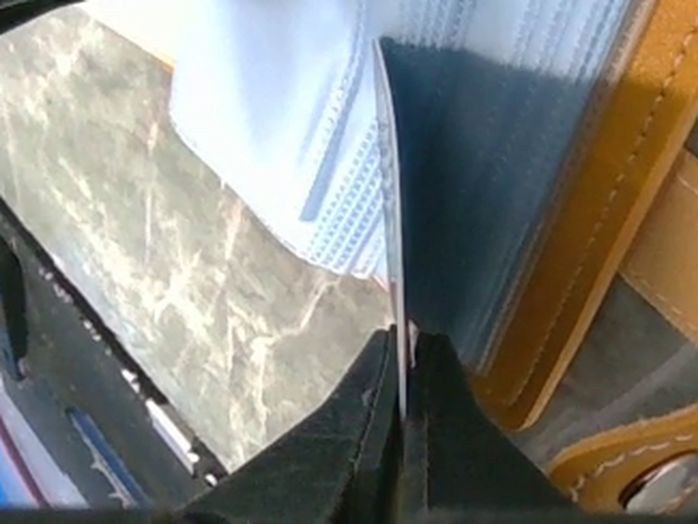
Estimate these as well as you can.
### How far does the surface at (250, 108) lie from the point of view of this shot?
165 millimeters

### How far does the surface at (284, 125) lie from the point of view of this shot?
159 millimeters

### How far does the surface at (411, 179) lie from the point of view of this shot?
140 millimeters

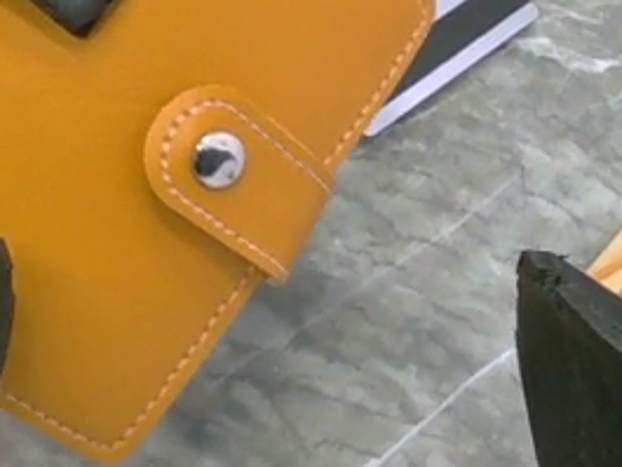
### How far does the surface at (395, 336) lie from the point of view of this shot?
291 millimeters

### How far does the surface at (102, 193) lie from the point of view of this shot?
162 millimeters

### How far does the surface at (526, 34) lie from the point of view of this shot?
344 millimeters

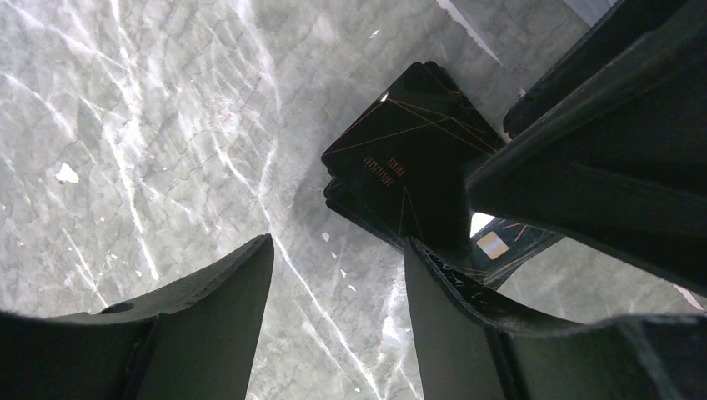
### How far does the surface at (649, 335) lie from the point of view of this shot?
32 millimeters

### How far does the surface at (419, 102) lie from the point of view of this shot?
133 millimeters

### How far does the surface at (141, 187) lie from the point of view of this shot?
176 millimeters

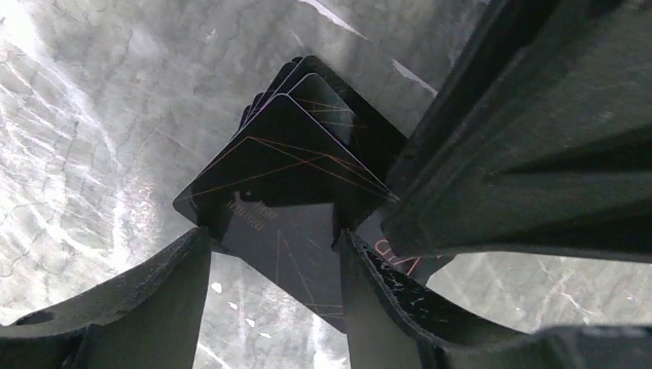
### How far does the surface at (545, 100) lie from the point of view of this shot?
85 millimeters

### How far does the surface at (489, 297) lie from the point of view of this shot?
187 millimeters

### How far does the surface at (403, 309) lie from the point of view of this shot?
83 millimeters

